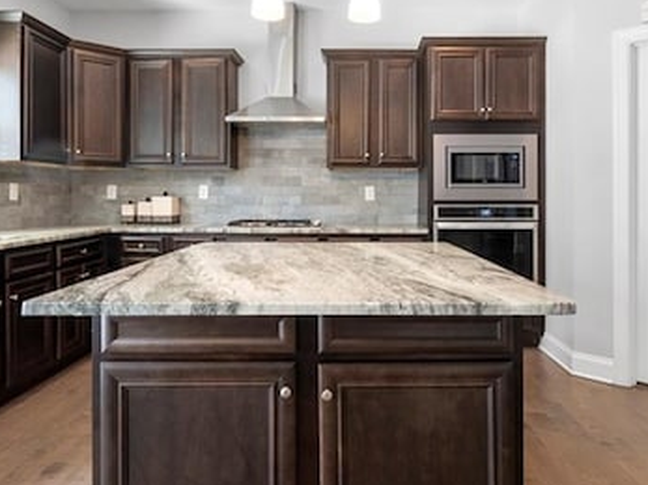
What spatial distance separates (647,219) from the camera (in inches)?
136

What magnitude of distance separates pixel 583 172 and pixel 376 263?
7.16ft

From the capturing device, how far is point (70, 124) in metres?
3.99

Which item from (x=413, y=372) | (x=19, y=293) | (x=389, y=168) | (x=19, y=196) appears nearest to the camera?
(x=413, y=372)

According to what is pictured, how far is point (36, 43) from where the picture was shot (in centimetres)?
352

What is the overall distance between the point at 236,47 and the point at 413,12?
1570 mm

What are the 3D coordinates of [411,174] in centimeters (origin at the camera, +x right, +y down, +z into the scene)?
(75, -61, 483)

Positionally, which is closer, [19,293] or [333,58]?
[19,293]

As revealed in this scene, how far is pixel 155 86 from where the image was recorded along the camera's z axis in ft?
14.3

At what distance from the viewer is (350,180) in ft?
15.8

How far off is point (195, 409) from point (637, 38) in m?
3.31

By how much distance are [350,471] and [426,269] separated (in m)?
0.72

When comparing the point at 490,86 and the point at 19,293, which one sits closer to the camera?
the point at 19,293

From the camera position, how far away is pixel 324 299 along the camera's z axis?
56.1 inches

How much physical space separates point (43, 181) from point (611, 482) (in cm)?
413

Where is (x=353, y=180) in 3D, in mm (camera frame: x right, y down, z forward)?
(245, -556, 4802)

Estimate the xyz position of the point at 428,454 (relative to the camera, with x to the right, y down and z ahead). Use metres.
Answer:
(0.29, 0.59, 1.61)

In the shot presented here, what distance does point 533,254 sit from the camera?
162 inches

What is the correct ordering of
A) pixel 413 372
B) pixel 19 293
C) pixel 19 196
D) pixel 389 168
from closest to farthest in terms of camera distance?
pixel 413 372 → pixel 19 293 → pixel 19 196 → pixel 389 168

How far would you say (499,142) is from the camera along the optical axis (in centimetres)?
414

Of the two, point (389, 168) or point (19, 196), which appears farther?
point (389, 168)

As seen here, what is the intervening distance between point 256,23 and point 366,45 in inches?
39.2

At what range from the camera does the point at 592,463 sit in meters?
2.50
